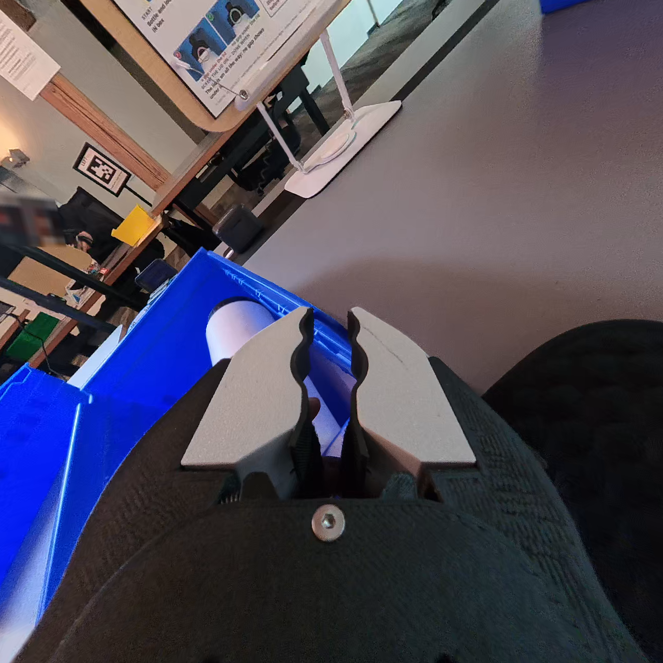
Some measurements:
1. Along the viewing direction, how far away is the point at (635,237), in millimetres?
Roughly 170 mm.
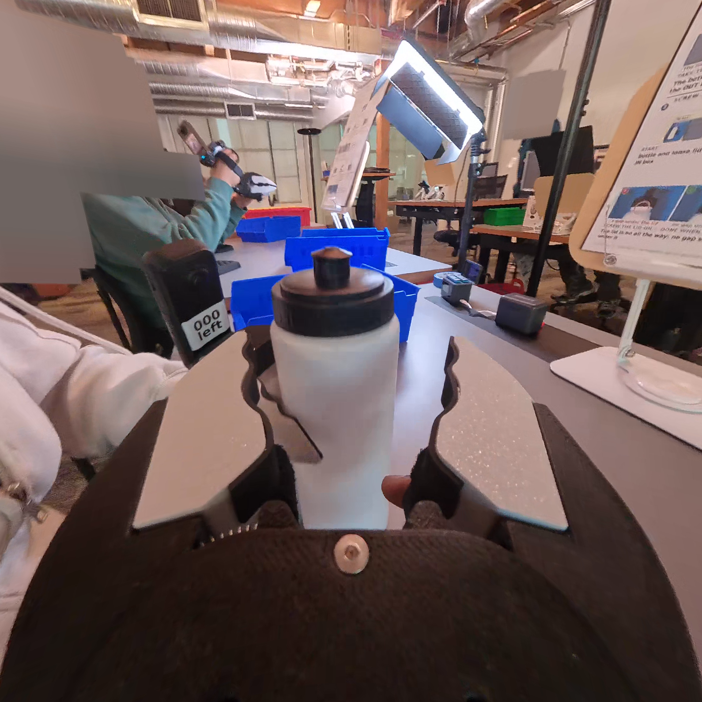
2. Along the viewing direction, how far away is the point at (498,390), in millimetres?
Roughly 92 mm.
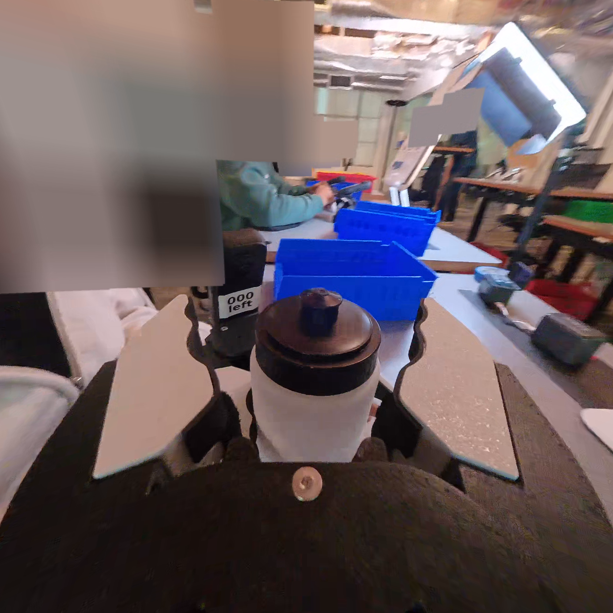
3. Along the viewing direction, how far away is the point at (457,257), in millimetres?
Roughly 765 mm.
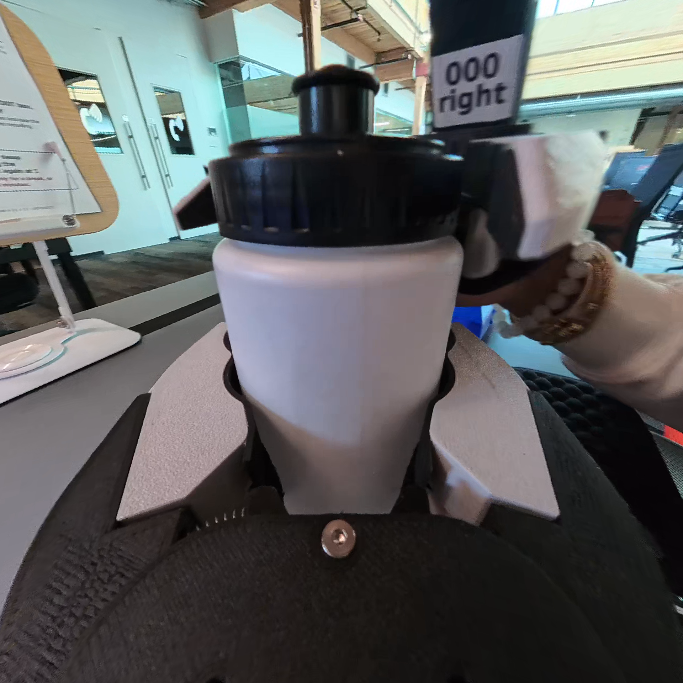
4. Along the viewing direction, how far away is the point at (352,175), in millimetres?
Roughly 52 mm.
